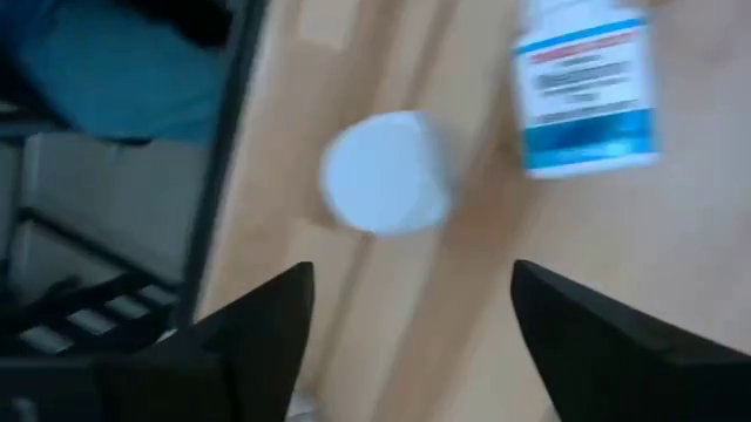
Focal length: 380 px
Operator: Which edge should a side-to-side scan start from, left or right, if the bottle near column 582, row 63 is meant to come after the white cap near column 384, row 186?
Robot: left
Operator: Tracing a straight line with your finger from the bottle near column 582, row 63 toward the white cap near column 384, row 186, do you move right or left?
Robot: left
